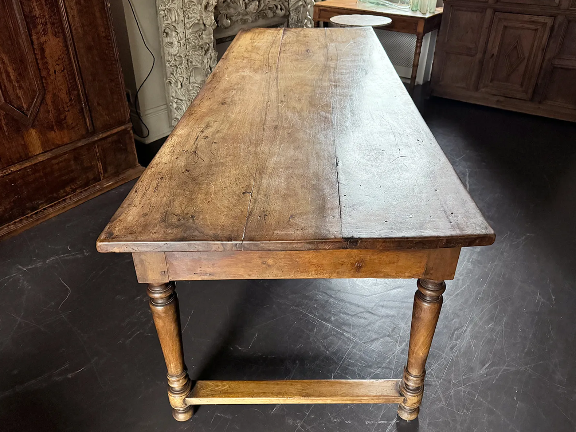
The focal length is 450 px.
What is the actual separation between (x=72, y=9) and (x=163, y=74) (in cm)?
100

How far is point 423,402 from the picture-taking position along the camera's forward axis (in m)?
1.49

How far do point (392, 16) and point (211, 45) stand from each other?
5.21 feet

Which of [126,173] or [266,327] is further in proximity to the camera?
[126,173]

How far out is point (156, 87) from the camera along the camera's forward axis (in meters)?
3.21

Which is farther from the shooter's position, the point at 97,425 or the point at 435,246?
the point at 97,425

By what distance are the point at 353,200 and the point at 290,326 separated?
83cm

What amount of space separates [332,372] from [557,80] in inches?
125

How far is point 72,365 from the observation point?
1.61m

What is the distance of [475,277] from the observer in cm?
204

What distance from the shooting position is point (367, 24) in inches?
139

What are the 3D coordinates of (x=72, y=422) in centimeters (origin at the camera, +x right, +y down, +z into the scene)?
(-68, 65, 142)

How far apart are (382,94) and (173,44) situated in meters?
1.80

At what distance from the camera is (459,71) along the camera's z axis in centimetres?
388

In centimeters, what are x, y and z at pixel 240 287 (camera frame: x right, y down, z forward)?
(-21, 31, 198)

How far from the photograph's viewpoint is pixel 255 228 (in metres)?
1.00

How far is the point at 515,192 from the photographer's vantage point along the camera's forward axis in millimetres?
2679

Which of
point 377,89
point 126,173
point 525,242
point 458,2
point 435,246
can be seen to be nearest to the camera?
point 435,246

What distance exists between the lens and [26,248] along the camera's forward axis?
218 centimetres

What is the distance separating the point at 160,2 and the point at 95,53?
741 mm

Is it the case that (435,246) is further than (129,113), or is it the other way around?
(129,113)

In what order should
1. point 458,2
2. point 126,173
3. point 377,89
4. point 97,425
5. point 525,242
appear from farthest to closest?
point 458,2 → point 126,173 → point 525,242 → point 377,89 → point 97,425

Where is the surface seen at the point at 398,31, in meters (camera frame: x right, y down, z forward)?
(0.90, -1.51, 3.70)
